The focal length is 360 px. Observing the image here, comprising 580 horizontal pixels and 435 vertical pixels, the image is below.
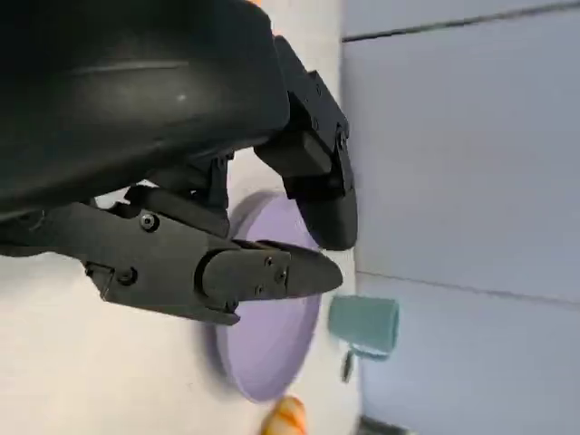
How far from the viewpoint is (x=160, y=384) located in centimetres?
23.7

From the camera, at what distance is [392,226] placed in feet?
1.981

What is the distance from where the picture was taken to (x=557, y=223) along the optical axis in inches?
19.02

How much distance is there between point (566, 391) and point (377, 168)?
0.476m

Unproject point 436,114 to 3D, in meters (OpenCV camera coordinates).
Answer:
(0.200, -0.148, 0.503)

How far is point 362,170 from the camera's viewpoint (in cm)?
58.8

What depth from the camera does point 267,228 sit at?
0.348 meters

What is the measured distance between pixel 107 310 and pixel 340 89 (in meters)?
0.457

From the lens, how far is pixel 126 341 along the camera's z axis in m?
0.209

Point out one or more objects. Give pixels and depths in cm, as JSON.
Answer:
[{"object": "plate", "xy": [272, 354], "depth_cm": 37.3}]

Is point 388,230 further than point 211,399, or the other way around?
point 388,230

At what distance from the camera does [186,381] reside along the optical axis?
0.260 metres

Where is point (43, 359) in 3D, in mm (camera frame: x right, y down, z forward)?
(-119, 67, 167)

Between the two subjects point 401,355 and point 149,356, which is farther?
point 401,355

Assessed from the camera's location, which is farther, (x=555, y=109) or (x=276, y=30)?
(x=555, y=109)

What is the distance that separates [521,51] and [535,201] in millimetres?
198

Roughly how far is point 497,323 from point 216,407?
0.491m

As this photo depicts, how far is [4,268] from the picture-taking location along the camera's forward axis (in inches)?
5.92
